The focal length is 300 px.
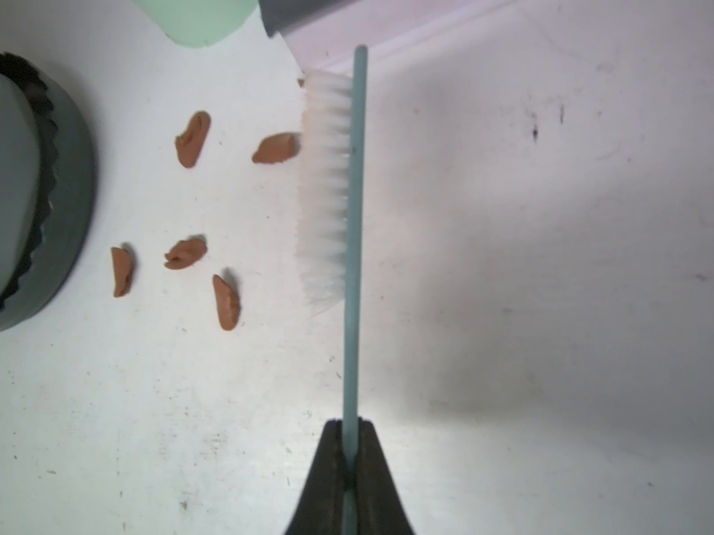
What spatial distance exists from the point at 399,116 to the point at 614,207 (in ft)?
0.367

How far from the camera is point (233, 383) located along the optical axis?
0.178 m

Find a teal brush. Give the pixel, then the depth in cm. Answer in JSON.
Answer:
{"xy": [352, 232], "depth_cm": 9.3}

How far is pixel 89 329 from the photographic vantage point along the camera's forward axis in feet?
0.691

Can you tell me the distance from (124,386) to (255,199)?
152 millimetres

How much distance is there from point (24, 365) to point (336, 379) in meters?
0.260

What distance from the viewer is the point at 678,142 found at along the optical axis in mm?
142

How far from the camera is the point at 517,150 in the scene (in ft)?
0.511

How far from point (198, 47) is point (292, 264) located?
171 millimetres

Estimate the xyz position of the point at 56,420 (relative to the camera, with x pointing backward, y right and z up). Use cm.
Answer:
(-21.0, -22.4, -10.6)

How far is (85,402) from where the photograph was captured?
0.673 feet

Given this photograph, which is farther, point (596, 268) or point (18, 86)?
point (18, 86)

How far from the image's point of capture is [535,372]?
5.65 inches

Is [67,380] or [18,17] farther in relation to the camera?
[18,17]

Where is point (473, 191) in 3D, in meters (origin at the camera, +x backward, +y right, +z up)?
(-0.158, 0.059, 0.036)

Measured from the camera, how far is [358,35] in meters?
0.162

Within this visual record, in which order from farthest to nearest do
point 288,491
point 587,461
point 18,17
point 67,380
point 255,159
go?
point 18,17, point 67,380, point 255,159, point 288,491, point 587,461

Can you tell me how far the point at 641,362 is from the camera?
0.446ft
